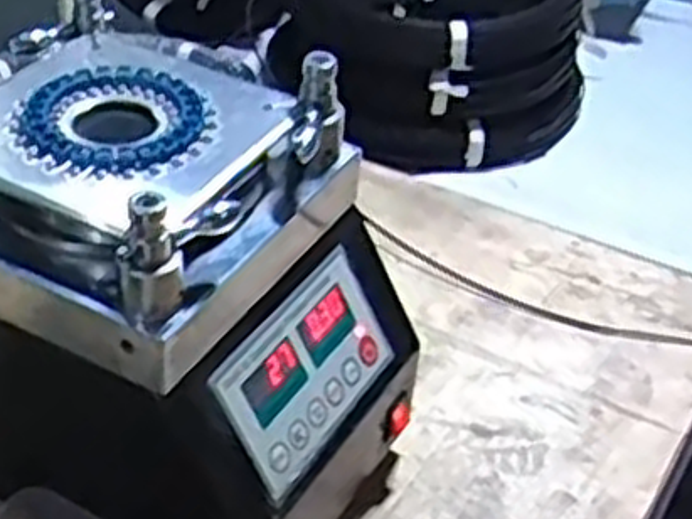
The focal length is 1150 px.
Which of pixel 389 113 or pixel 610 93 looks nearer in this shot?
pixel 389 113

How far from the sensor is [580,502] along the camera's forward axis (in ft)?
2.706

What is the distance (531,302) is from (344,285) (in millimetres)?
316

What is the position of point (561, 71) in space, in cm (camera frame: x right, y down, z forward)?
(22.2, -19.3, 123.4)

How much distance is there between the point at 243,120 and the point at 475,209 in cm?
46.0

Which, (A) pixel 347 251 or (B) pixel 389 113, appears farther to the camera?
(B) pixel 389 113

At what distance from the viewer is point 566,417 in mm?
894

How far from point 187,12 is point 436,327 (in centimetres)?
66.5

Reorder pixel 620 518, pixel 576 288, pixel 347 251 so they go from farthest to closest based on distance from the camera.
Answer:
pixel 576 288
pixel 620 518
pixel 347 251

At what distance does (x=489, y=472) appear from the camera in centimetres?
84.0

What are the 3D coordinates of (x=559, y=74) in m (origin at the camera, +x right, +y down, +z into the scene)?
(0.220, -0.189, 1.232)

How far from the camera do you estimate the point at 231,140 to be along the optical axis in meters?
0.664

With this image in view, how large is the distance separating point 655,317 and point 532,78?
314mm

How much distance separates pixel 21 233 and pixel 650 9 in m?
1.055

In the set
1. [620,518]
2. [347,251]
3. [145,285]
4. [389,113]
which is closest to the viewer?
[145,285]

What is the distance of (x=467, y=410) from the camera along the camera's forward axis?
88.4 cm

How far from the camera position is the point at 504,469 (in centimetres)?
84.4

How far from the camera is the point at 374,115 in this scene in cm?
117.9

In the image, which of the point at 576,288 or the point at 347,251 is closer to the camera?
the point at 347,251

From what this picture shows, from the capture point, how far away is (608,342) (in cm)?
96.3

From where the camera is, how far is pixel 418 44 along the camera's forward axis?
1.134 m

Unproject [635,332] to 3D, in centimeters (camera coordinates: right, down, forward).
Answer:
(23.8, 6.1, 97.4)

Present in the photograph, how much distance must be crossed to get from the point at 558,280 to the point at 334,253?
35.2 cm
